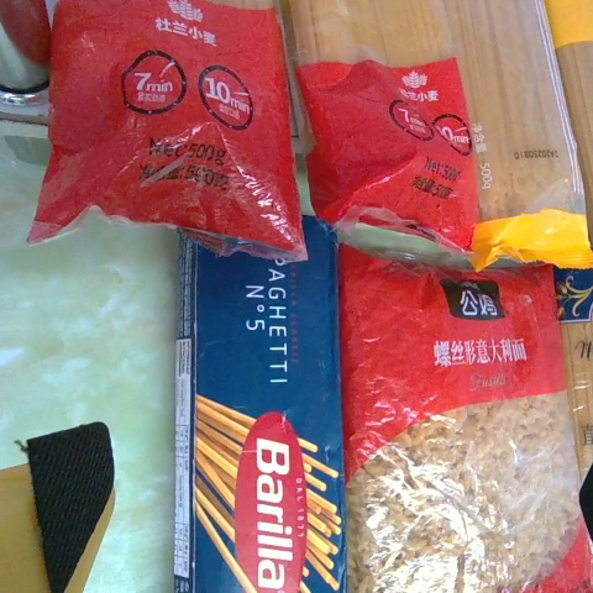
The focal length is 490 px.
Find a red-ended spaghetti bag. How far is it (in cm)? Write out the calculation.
Position in the image: (171, 114)
Opposite edges: (50, 114), (289, 130)
Size in the image = sqrt((289 - 50)**2 + (130 - 114)**2) = 240 px
Real size ~ 7.7 cm
Depth = focal length * real size / size in the image = 490 * 7.7 / 240 = 15.7 cm
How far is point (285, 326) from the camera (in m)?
0.226
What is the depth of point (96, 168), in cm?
13.9
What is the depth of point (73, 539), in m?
0.078
